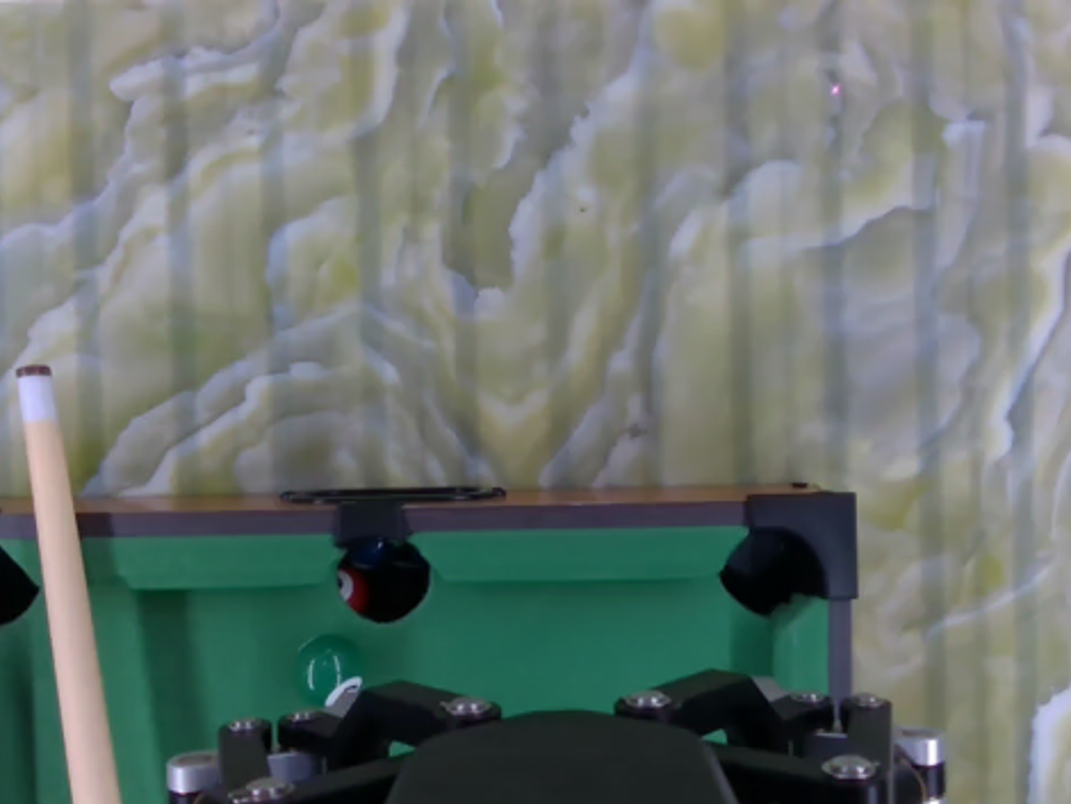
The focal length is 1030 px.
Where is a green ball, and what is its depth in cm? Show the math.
Pixel: (331, 659)
Edge pixels: (297, 671), (363, 671)
Span in pixels = 363 - 297 = 66 px
Physical span ≈ 2.3 cm
Depth = focal length · physical span / span in pixels = 1030 · 2.3 / 66 = 35.9 cm
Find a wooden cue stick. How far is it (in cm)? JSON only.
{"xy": [62, 561], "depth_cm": 36.0}
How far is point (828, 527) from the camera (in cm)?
37.3
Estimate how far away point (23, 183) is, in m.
0.441
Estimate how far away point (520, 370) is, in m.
0.445
